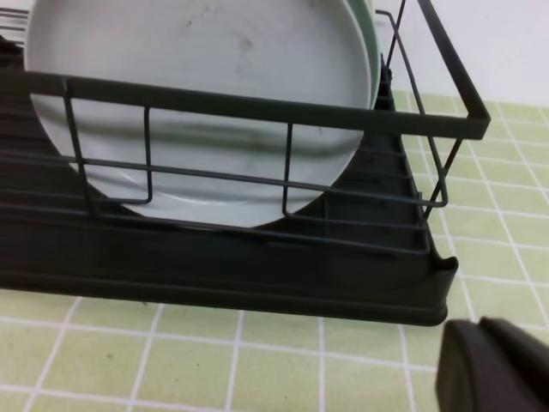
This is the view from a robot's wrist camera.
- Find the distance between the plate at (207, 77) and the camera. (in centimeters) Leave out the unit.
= 30.5
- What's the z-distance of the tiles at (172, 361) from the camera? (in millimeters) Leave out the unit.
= 283
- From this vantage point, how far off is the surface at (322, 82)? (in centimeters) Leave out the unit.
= 30.3
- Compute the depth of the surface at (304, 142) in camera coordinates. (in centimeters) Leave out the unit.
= 32.7
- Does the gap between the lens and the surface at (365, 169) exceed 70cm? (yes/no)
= No.
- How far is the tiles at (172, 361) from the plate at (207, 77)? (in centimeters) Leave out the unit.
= 16.2
